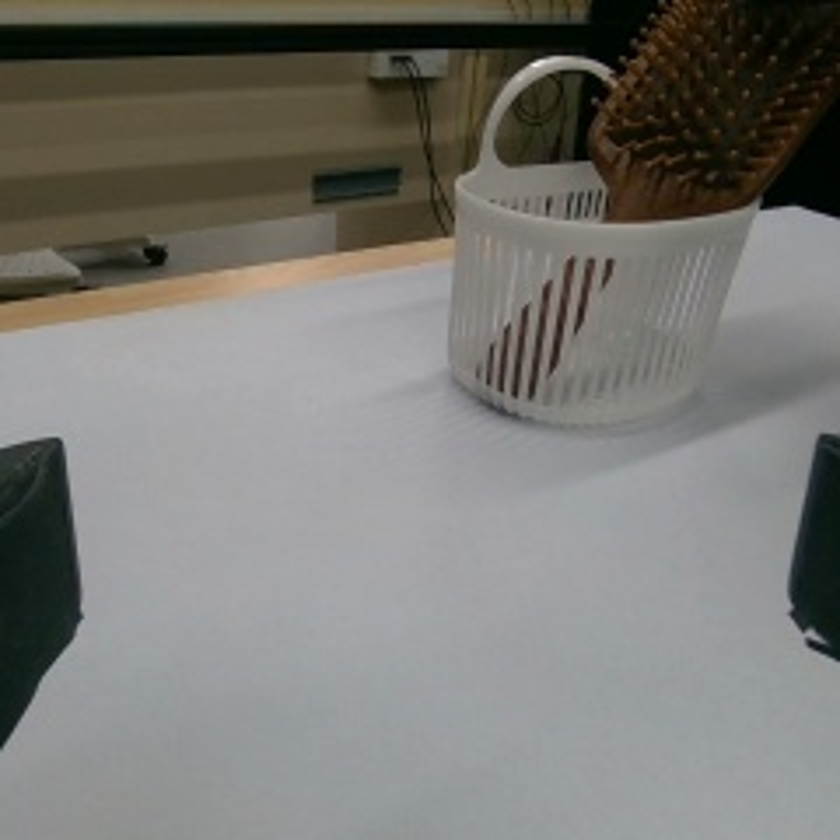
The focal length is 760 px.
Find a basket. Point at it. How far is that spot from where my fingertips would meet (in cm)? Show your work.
Where the fingertips would meet: at (416, 471), depth ≈ 11.4 cm
Basket: at (589, 299), depth ≈ 30.0 cm
Ahead = object depth - fingertip depth = 30.0 - 11.4 = 18.6 cm
Right of the fingertips ≈ 8.5 cm
Down from the fingertips ≈ -5.6 cm
Straight-line distance = sqrt(ahead^2 + right^2 + down^2) = sqrt(18.6^2 + 8.5^2 + (-5.6)^2) = 21.2 cm
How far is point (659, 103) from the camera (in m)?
0.318
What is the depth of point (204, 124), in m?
1.414
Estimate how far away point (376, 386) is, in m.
0.364
